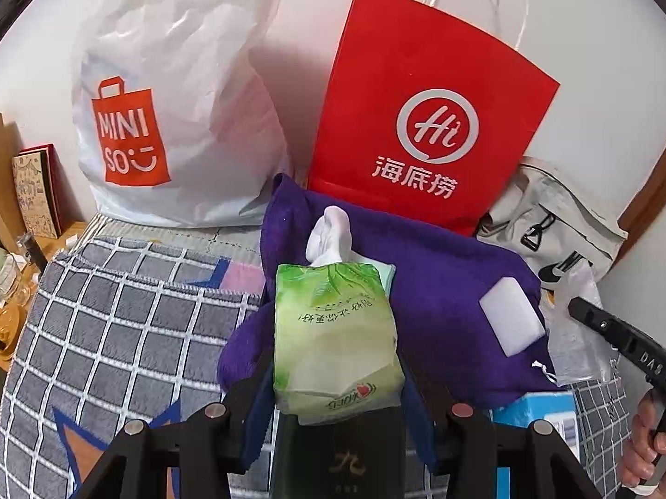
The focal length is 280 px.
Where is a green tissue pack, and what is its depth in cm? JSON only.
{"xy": [336, 333], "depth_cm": 11.2}
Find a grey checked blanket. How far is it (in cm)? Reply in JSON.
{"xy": [120, 333], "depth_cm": 19.5}
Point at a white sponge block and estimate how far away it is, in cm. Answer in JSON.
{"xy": [511, 317], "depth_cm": 28.6}
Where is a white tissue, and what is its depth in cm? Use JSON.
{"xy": [331, 236], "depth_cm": 23.0}
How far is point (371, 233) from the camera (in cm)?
32.7
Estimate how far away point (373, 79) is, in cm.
20.7
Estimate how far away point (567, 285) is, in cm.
18.5
